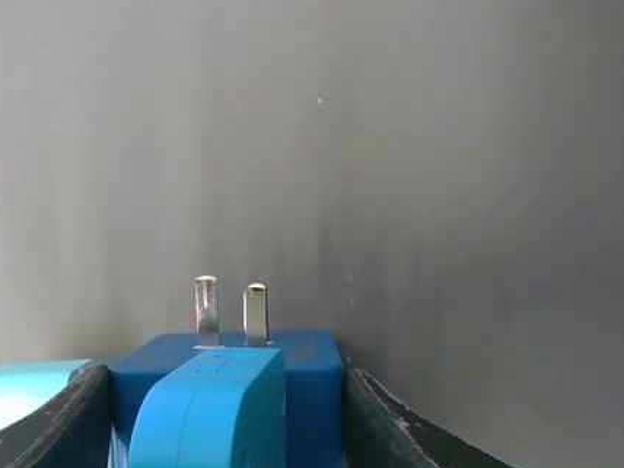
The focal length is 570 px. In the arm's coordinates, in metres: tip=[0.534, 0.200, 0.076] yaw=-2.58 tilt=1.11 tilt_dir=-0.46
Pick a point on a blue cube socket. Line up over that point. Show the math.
Blue cube socket: at (311, 350)
Going straight down, the gripper lands at: (233, 381)
Offset right in the picture ≈ 0.009 m
Offset up in the picture ≈ 0.007 m
Picture right, in the arm's axes = (cos(yaw), sin(yaw)) = (cos(-2.58), sin(-2.58)) = (-0.846, -0.533)
Picture up, in the arm's axes = (-sin(yaw), cos(yaw)) = (0.533, -0.846)
Move = offset right * picture right + offset up * picture up = 0.009 * (-0.846, -0.533) + 0.007 * (0.533, -0.846) = (-0.004, -0.011) m
Goal = tip + move = (0.534, 0.200) + (-0.004, -0.011) = (0.530, 0.189) m
Distance to move = sqrt((-0.004)^2 + (-0.011)^2) = 0.012 m
Lined up already (within 0.02 m)? 0.012 < 0.02, so yes
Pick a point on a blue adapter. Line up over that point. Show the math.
Blue adapter: at (207, 462)
Going straight down, the gripper lands at: (233, 381)
Offset right in the picture ≈ 0.038 m (measured in the arm's xy plane; from this camera angle, the point appears left of the landing spot)
Offset up in the picture ≈ -0.005 m
Picture right, in the arm's axes = (cos(yaw), sin(yaw)) = (cos(-2.58), sin(-2.58)) = (-0.846, -0.533)
Picture up, in the arm's axes = (-sin(yaw), cos(yaw)) = (0.533, -0.846)
Move = offset right * picture right + offset up * picture up = 0.038 * (-0.846, -0.533) + (-0.005) * (0.533, -0.846) = (-0.035, -0.016) m
Goal = tip + move = (0.534, 0.200) + (-0.035, -0.016) = (0.499, 0.184) m
Distance to move = sqrt((-0.035)^2 + (-0.016)^2) = 0.038 m
Lined up already (within 0.02 m)? 0.038 >= 0.02, so no
